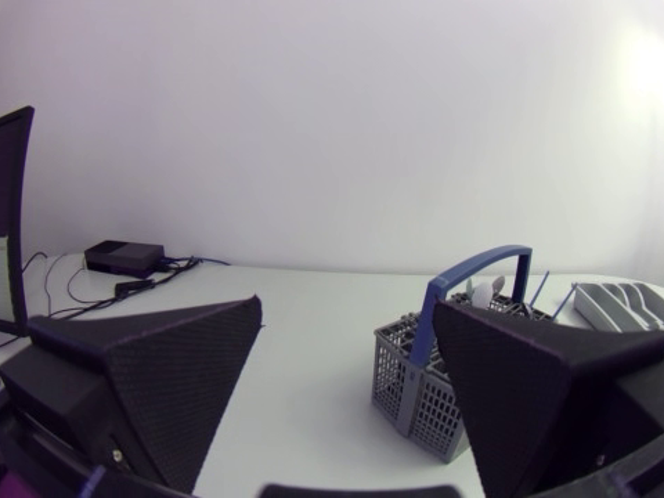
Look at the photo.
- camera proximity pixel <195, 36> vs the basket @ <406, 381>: The basket @ <406, 381>
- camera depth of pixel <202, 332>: 7.1 centimeters
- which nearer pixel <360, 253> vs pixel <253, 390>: Pixel <253, 390>
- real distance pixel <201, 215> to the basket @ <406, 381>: 69.5 centimeters
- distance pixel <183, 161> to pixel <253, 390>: 62.4 centimeters
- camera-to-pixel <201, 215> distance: 79.8 centimeters
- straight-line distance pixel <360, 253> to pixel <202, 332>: 74.0 centimeters
